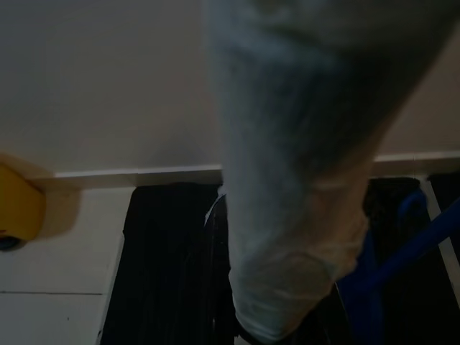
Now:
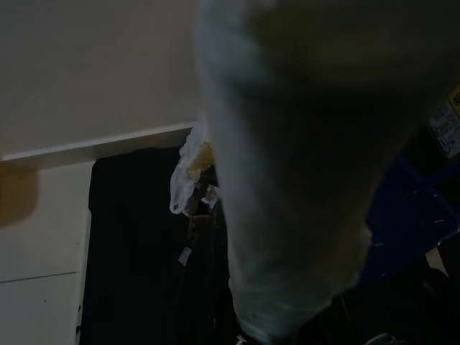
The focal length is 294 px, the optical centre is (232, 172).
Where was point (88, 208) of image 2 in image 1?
[123, 231]
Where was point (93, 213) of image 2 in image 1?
[127, 236]
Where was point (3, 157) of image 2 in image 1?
[54, 174]
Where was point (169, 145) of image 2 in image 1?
[207, 182]
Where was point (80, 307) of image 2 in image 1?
[100, 332]
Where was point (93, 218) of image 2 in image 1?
[126, 242]
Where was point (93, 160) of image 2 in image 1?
[133, 187]
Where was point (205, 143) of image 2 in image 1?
hidden
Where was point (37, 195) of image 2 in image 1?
[78, 213]
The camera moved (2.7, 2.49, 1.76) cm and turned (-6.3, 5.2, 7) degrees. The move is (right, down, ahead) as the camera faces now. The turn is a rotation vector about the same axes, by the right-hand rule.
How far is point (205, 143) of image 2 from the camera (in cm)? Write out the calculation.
Match in image 1: hidden, so can't triangulate
Depth ~ 68.2 cm
